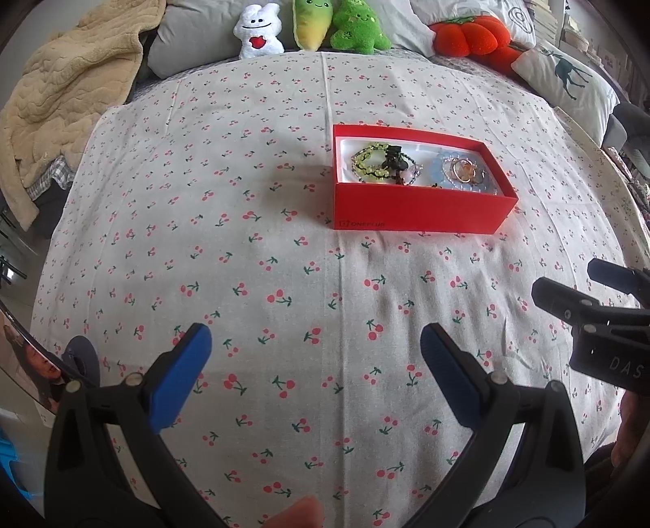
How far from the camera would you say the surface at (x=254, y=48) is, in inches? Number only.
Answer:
17.4
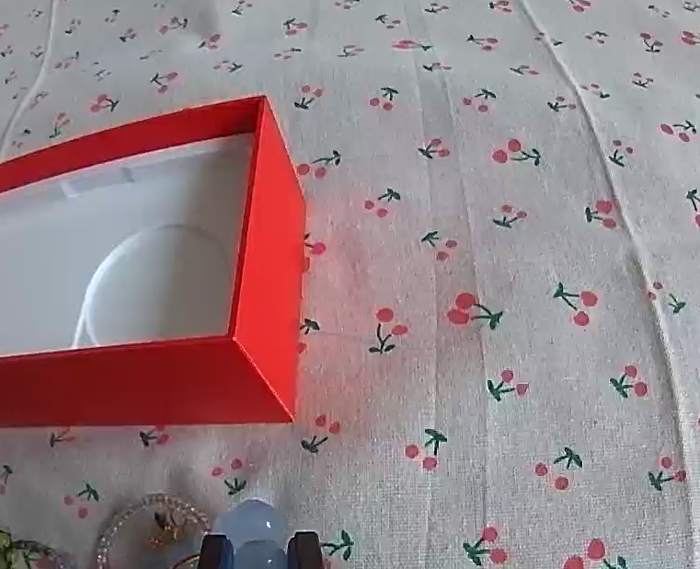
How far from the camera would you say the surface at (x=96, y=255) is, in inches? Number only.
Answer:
7.2
